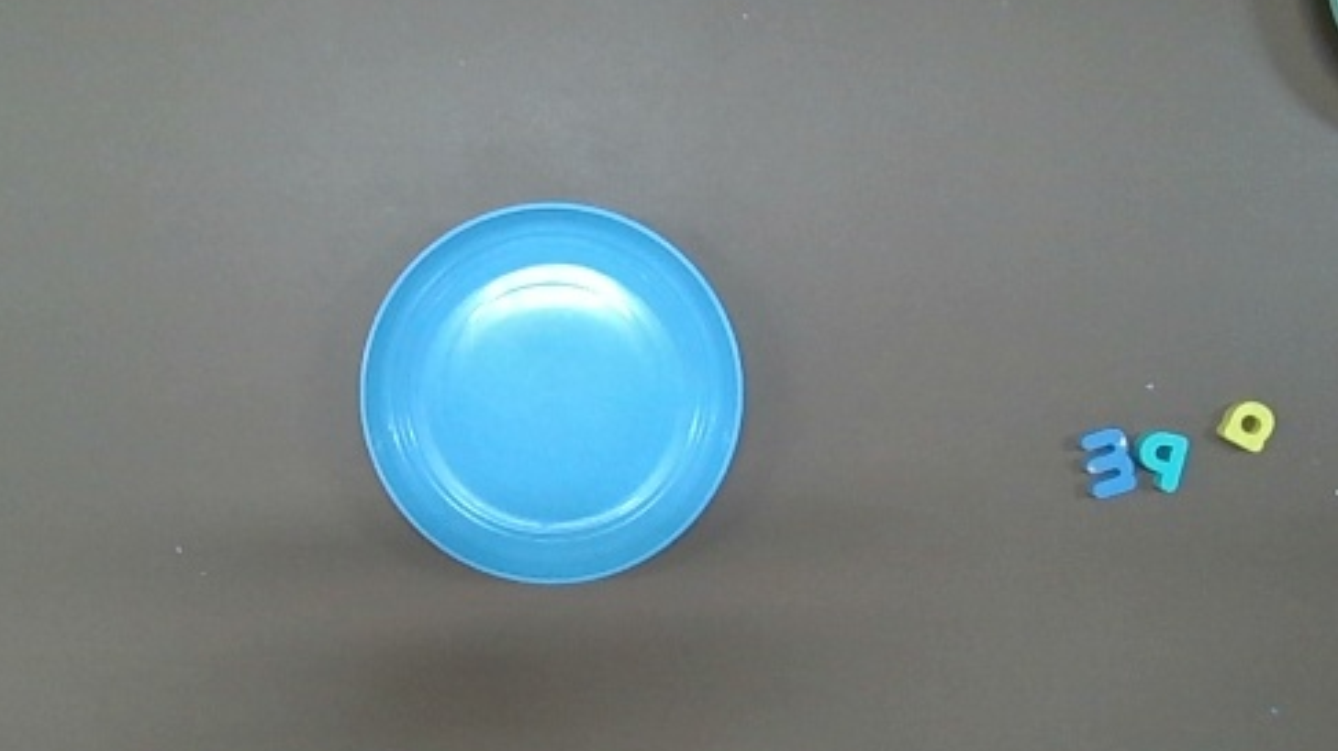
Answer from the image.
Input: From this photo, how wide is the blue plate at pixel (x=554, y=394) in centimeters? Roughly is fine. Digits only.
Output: 20
